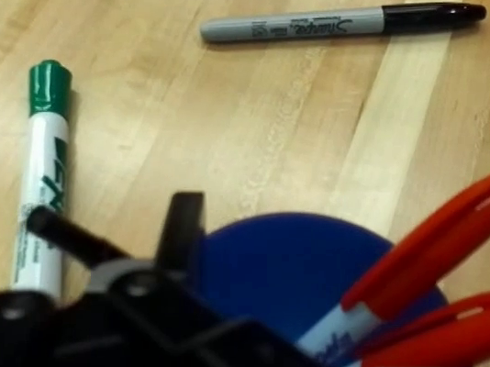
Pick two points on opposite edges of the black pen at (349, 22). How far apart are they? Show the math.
Physical size ≈ 13.5 cm
Endpoints: (201, 33), (486, 13)
Size in the image = √((486 - 201)² + (33 - 13)²) = 286 px
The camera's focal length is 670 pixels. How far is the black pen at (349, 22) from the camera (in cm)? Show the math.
Depth = focal length · physical size / size in the image = 670 · 13.5 / 286 = 31.6 cm
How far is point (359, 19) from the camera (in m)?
0.315
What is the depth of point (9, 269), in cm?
26.2
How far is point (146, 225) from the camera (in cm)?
27.5
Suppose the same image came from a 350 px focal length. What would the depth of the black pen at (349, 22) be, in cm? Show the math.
Depth = focal length · physical size / size in the image = 350 · 13.5 / 286 = 16.5 cm
